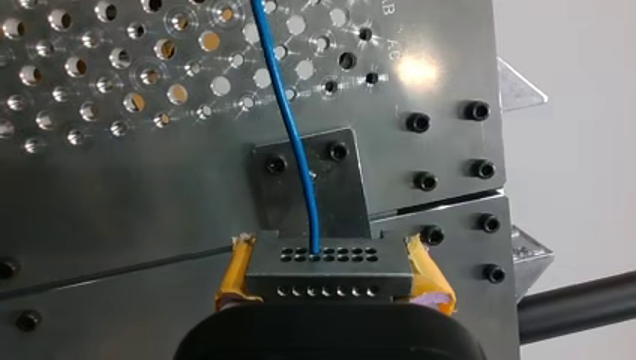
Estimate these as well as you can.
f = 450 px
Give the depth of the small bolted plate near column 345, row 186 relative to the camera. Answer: About 22.1 centimetres from the camera.
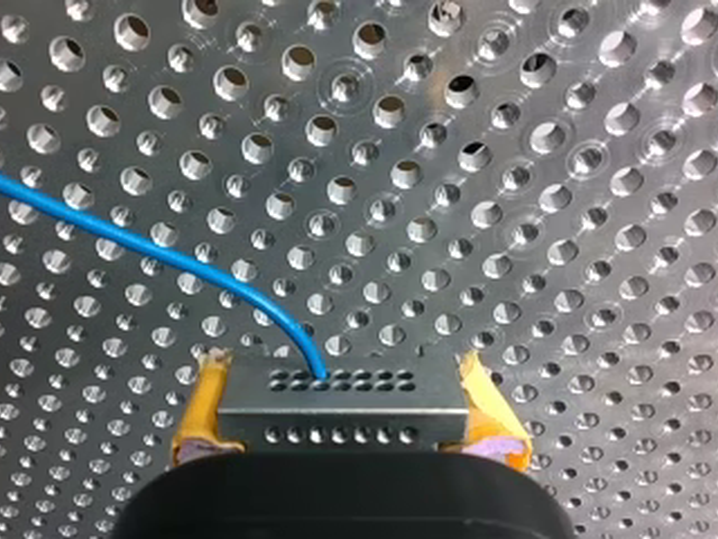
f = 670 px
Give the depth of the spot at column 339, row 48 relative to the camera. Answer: About 18.1 centimetres from the camera.
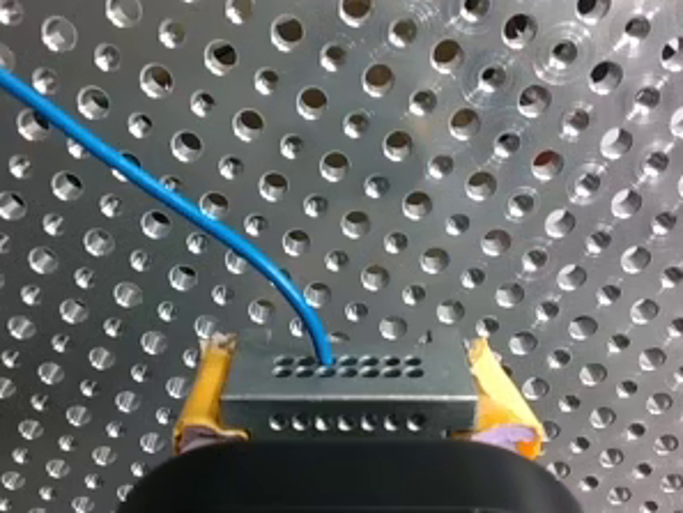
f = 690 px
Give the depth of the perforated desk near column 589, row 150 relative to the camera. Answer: About 20.7 centimetres from the camera.
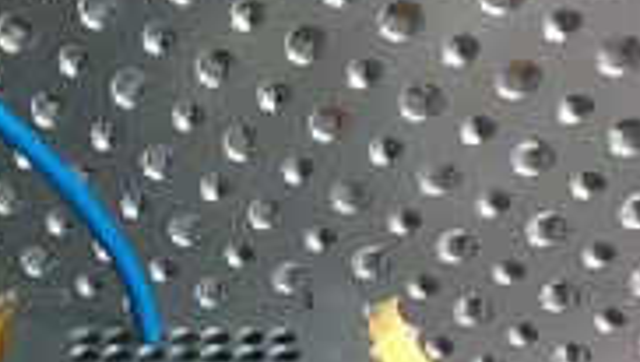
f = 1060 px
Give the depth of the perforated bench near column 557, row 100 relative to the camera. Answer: About 23.5 centimetres from the camera.
